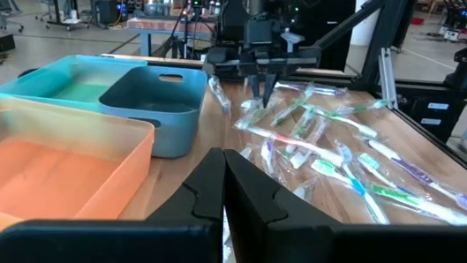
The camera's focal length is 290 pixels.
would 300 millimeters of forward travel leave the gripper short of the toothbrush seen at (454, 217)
No.
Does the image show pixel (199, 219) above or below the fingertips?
Below.
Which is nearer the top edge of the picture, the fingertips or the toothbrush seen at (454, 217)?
The fingertips.
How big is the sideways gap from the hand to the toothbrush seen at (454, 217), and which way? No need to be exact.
Right by 11 inches.
